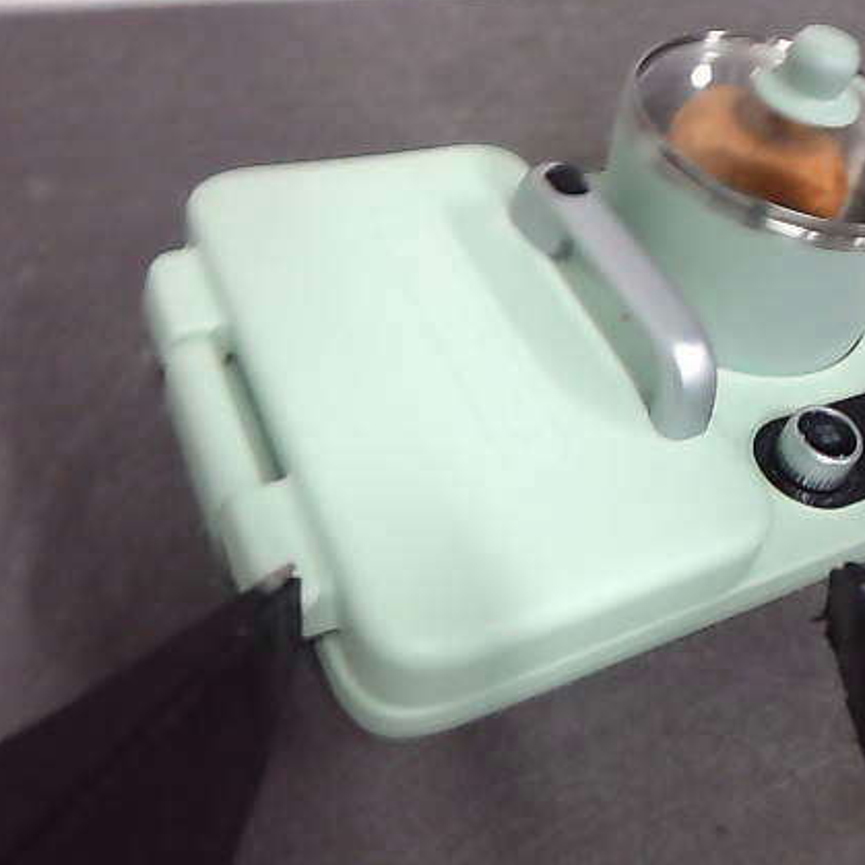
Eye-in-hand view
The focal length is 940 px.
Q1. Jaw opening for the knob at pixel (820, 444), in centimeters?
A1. 3 centimeters

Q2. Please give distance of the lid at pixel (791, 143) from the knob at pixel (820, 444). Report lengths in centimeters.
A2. 14 centimeters

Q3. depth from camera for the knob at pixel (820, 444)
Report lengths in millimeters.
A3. 398 millimeters

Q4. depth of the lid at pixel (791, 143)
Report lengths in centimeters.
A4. 43 centimeters

